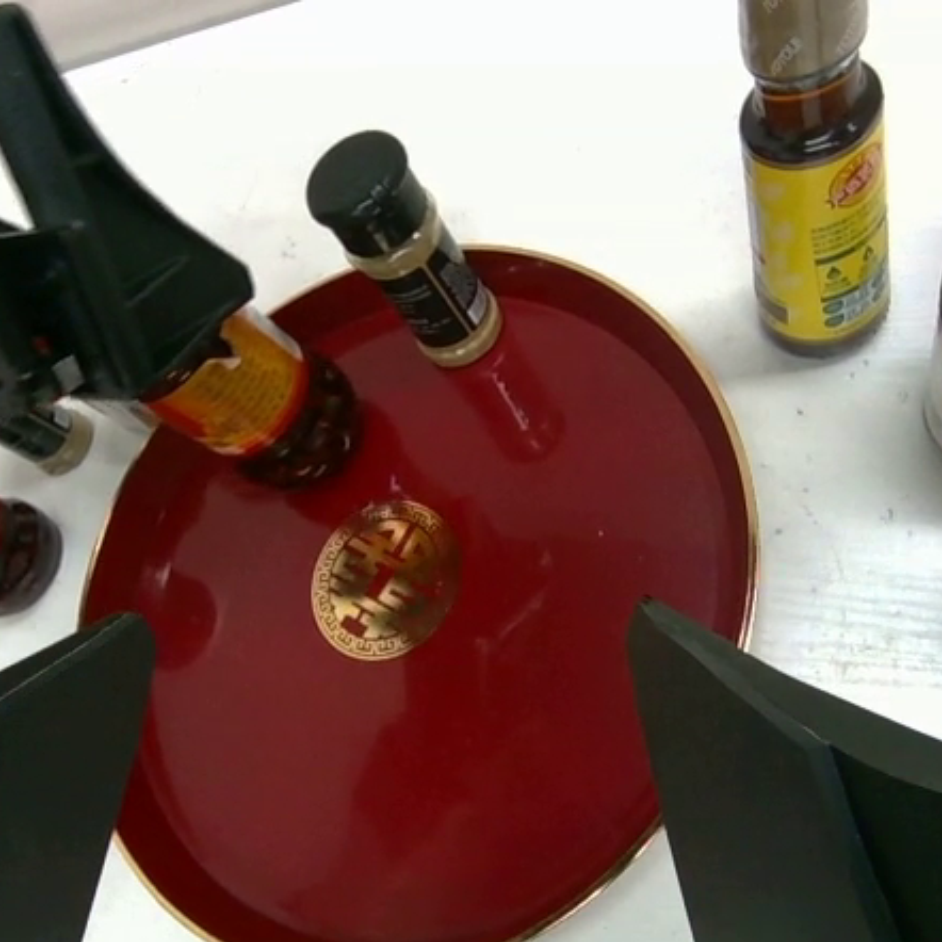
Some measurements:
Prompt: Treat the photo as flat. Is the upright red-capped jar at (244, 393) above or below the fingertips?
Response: above

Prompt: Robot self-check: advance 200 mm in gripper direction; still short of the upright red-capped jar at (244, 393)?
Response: nope

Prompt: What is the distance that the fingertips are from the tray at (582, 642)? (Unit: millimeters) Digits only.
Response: 174

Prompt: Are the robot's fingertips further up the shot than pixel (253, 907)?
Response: yep

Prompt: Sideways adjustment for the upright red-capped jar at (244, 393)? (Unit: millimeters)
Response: 60 to the left

